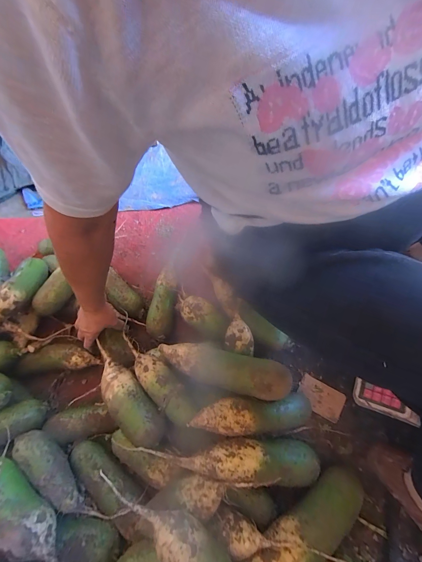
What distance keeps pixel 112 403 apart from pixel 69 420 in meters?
0.12

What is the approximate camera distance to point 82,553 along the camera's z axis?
405 millimetres

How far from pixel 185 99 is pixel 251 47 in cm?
4.3

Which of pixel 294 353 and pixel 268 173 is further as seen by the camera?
pixel 294 353

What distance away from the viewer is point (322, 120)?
160mm

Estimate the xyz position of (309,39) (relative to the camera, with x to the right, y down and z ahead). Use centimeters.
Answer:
(5.1, -12.7, 13.6)

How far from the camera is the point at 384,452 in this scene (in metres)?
0.47

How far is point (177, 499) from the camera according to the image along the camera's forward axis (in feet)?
1.34

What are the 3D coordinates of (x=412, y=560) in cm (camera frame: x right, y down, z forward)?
(34.4, 47.7, 44.3)

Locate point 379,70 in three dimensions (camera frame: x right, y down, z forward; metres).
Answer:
(0.096, -0.120, 0.148)

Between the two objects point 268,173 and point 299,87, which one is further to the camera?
point 268,173

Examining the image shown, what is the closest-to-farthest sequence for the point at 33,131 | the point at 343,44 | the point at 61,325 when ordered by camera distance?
the point at 343,44
the point at 33,131
the point at 61,325

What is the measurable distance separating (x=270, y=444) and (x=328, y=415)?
0.541 ft

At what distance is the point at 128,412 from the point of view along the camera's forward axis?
0.45 metres

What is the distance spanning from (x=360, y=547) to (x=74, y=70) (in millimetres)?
734

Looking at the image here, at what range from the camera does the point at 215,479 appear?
40.4 centimetres

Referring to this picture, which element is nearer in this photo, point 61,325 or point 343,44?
point 343,44

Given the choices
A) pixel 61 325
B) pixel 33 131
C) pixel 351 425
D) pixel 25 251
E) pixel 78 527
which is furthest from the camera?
pixel 25 251

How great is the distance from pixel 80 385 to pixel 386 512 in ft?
2.13

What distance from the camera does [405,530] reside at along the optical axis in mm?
463

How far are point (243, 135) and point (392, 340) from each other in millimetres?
244

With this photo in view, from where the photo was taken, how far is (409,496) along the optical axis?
1.406ft

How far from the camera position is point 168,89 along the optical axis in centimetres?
15.1
